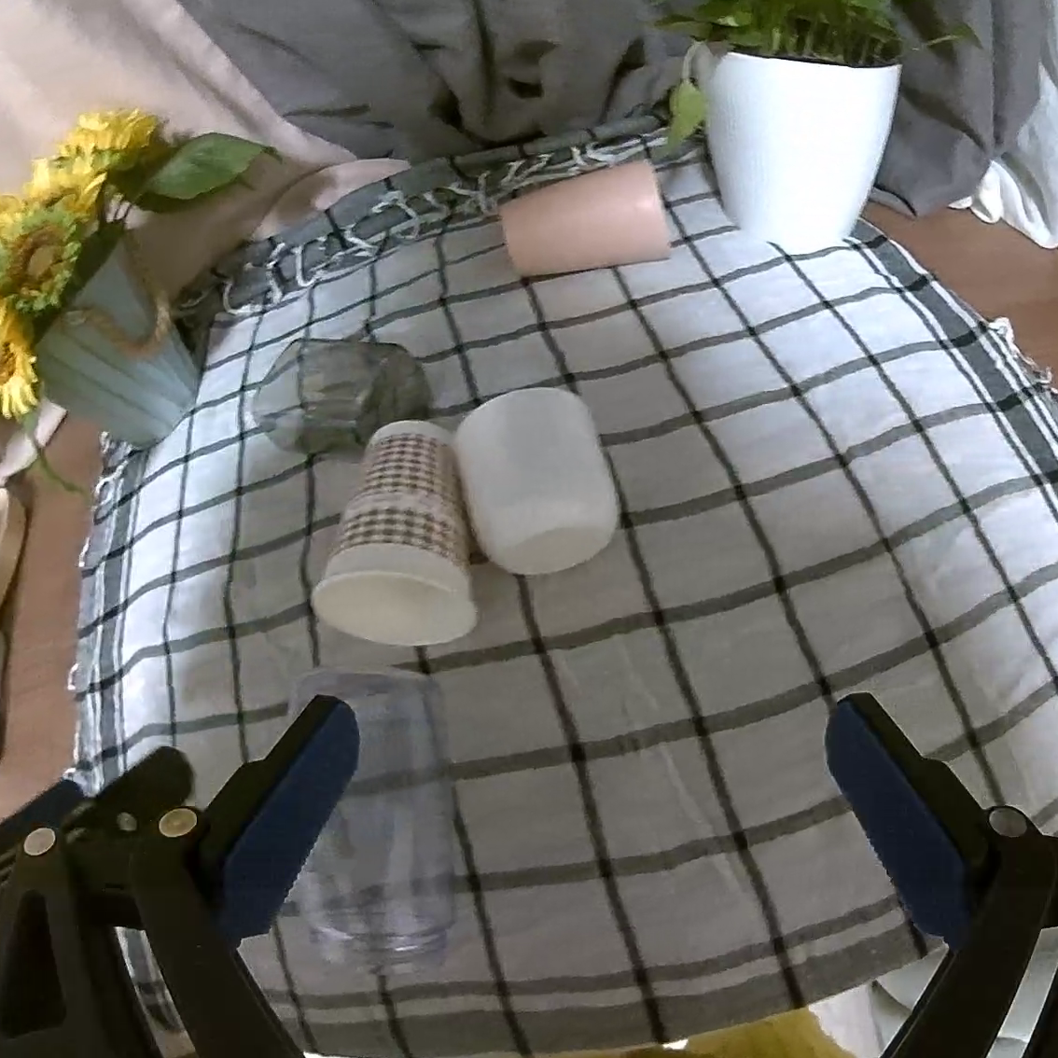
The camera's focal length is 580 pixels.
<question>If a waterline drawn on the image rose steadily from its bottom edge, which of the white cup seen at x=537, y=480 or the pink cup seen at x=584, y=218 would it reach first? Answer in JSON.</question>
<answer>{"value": "the white cup"}</answer>
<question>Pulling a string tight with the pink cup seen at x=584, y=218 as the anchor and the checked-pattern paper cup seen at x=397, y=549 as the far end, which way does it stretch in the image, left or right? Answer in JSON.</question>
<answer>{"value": "left"}</answer>
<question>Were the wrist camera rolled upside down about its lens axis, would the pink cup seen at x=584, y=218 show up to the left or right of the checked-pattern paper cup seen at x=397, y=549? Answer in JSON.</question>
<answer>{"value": "left"}</answer>
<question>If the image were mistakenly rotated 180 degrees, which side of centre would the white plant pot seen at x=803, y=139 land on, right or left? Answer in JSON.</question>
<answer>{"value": "left"}</answer>
